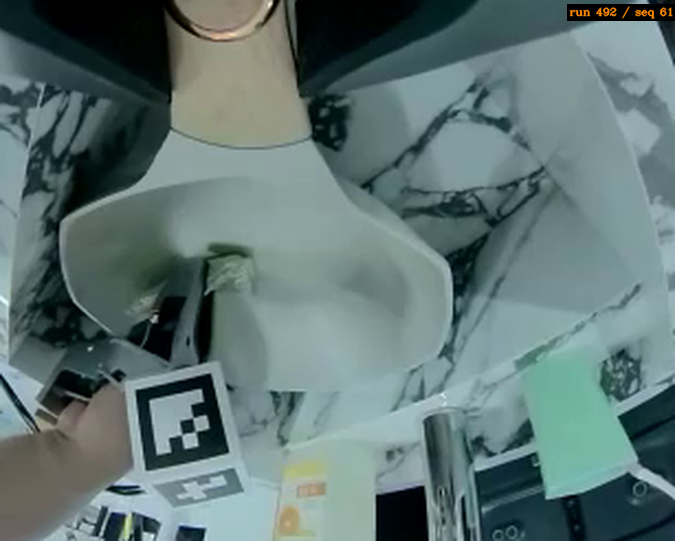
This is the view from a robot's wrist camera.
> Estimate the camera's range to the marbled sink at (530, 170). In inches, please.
11.6
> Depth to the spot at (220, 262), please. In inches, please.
11.8
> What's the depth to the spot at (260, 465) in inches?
14.3
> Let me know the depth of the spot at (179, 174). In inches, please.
5.4
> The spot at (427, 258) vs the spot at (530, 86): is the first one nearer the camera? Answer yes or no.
Yes
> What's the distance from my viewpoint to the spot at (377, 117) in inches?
10.0
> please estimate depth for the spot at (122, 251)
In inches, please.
10.4
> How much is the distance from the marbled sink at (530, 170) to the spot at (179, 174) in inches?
11.8
